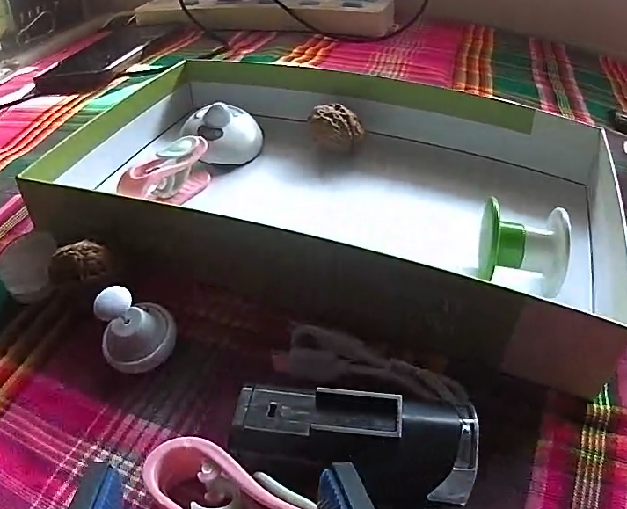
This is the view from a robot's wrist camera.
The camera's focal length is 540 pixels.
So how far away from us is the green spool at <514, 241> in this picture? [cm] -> about 18.7 centimetres
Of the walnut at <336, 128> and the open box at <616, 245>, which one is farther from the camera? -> the walnut
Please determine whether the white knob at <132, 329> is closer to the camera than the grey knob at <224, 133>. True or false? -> true
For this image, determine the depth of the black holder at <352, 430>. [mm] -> about 132 millimetres
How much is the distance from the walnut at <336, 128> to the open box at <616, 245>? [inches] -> about 5.5 inches
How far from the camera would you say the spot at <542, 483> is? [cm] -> about 14.1 centimetres
